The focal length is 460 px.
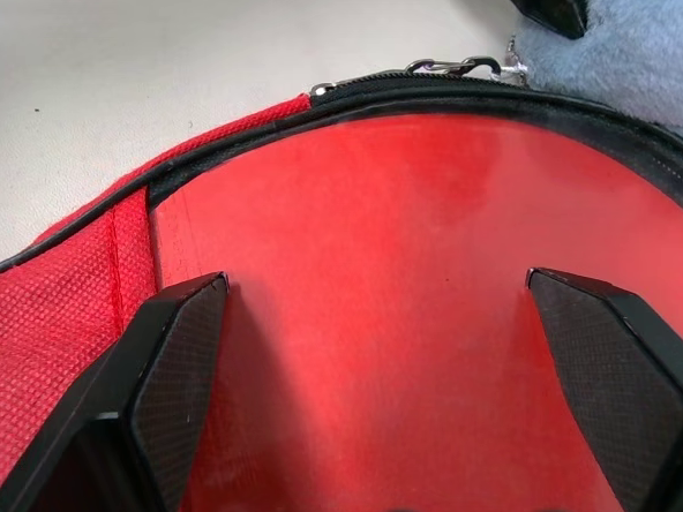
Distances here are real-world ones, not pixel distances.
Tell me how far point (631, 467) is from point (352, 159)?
0.087 meters

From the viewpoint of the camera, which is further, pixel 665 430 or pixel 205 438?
pixel 205 438

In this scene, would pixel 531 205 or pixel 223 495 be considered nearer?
pixel 223 495

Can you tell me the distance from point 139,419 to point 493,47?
0.169 meters

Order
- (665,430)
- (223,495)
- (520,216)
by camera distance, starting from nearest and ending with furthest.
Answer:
(665,430), (223,495), (520,216)

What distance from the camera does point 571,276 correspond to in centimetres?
9.4

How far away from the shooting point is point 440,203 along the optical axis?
117mm

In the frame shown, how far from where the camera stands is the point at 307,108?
12.4cm

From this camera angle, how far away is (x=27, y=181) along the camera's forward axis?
130 mm

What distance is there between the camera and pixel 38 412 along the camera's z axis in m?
0.081

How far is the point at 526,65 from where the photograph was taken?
135mm

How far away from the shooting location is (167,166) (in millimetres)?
116

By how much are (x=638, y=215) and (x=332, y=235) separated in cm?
8.0

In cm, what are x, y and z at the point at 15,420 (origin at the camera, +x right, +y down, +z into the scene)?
(-5.9, 3.0, 8.1)

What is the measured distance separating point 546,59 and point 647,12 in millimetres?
27

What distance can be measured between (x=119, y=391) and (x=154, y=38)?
0.140 m

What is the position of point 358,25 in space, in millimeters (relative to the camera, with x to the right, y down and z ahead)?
(6, -86, 168)

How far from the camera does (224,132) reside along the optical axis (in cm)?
12.3

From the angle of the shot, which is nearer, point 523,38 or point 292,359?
point 292,359

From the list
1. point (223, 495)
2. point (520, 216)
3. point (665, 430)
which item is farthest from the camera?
point (520, 216)

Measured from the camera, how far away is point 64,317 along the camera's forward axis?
91 mm

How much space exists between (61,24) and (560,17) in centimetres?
16.5

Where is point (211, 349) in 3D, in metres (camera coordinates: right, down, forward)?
(-0.026, 0.019, 0.091)
